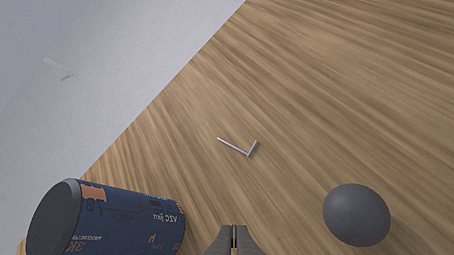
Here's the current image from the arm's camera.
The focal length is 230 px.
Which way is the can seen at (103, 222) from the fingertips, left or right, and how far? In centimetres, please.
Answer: Left 10 centimetres
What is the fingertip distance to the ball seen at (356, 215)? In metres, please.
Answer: Roughly 0.08 metres
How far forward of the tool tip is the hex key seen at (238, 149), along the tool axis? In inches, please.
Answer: Roughly 4 inches
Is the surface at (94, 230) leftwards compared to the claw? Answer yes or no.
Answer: Yes
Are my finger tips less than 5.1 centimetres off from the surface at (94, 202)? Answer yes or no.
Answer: No
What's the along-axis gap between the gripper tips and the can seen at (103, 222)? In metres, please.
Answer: Roughly 0.02 metres
